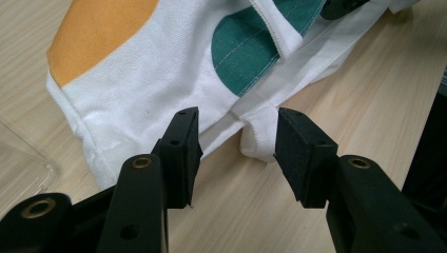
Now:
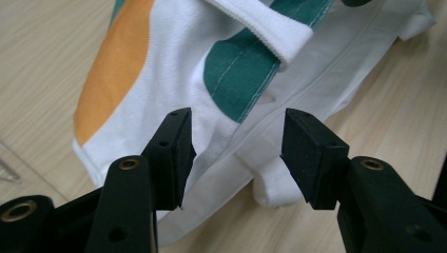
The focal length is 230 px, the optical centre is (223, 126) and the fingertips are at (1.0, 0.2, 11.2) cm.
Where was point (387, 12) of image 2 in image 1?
out of view
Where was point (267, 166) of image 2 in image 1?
[257, 113]
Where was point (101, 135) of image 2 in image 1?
[88, 79]
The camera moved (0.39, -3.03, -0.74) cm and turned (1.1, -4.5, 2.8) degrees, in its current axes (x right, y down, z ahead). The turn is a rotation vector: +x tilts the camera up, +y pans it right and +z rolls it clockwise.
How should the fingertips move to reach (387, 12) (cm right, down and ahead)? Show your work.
In image 1: out of view, so can't triangulate
Depth ≈ 21.7 cm
Right of the camera ≈ 15.7 cm
Down from the camera ≈ -11.0 cm
Offset = (right, down, depth) - fingertips = (15.7, -11.0, 21.7) - (1.0, 0.2, 11.2) = (14.7, -11.2, 10.5) cm
Between the fingers? no
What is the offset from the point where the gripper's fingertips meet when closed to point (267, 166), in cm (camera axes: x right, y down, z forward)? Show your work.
In image 1: (257, 113)
Lens distortion: small
With the camera's turn undone = (257, 113) rotated by (-1.1, 4.5, -2.8) degrees = (275, 115)
Shift in y = 115 - 166 = -51 px
Pixels from centre = 115 - 126 = -11 px
Depth = (focal length · move down - pixels from centre · move ahead) / shift = (230 · (-3.03) - (-11) · (-0.74)) / (-51) = (-696.9 - 8.14) / (-51) = -705.04 / (-51) = 13.8 cm
Right of the camera = (x - centre x) · depth / focal length = (267 - 223) · 13.8 / 230 = 2.6 cm
Down from the camera = (y - centre y) · depth / focal length = (166 - 126) · 13.8 / 230 = 2.4 cm
Offset = (right, down, depth) - fingertips = (2.6, 2.4, 13.8) - (1.0, 0.2, 11.2) = (1.6, 2.2, 2.6) cm
Between the fingers? no
